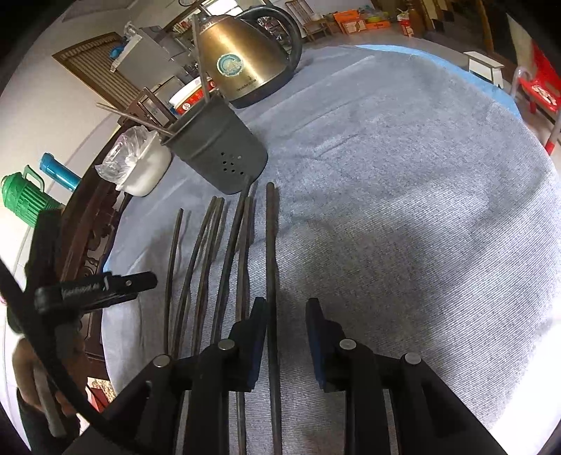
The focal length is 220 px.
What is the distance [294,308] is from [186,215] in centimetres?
21.9

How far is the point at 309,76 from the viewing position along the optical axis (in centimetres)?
30.8

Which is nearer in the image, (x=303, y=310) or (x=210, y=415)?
(x=210, y=415)

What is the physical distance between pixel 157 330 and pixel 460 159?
1.174 ft

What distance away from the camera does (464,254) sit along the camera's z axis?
99 millimetres

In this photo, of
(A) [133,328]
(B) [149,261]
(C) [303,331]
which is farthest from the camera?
(B) [149,261]

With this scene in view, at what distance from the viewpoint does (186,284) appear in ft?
0.688

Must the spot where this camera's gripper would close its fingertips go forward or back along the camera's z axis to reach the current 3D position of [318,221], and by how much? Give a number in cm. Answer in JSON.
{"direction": "forward", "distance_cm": 3.6}

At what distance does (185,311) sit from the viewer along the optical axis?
20.1 centimetres

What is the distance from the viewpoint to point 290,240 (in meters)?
0.170

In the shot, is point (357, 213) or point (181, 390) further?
point (357, 213)

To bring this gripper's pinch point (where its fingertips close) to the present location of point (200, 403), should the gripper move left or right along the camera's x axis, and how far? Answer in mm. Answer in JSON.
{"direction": "left", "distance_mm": 26}

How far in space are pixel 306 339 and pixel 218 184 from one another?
0.608 feet

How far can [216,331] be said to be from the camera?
0.168 m

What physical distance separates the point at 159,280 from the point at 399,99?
1.237 feet

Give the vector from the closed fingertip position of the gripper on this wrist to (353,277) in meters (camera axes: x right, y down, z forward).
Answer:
(0.044, -0.017, 0.005)

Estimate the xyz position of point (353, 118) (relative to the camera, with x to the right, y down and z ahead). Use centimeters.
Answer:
(7.6, -14.1, 19.7)

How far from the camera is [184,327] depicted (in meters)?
0.193

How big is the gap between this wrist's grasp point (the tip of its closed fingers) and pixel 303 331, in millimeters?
24

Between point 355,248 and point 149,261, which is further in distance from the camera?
point 149,261

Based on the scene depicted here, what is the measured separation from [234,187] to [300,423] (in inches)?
9.09

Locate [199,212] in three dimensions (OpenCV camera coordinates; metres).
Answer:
(-0.111, -0.045, 0.266)

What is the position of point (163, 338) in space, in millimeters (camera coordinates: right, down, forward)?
(-141, 107, 206)

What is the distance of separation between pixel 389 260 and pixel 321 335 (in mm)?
71

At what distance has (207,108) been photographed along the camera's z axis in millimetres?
157

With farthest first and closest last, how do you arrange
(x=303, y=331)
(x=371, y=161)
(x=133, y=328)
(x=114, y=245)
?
1. (x=114, y=245)
2. (x=133, y=328)
3. (x=371, y=161)
4. (x=303, y=331)

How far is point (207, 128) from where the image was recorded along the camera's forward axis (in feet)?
0.551
